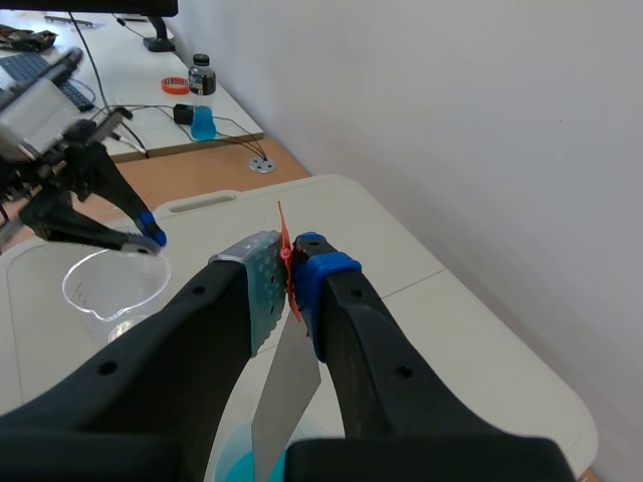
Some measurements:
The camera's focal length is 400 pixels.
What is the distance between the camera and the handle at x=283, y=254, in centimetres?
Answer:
Estimated at 13 centimetres.
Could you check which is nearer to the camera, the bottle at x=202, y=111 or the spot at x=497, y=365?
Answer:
The spot at x=497, y=365 is nearer.
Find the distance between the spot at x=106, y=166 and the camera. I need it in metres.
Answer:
Its depth is about 0.30 metres.
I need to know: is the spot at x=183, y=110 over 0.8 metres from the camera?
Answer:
Yes
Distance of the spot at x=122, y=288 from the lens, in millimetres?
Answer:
419 millimetres, roughly.
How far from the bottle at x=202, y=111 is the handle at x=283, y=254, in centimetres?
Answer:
105 centimetres
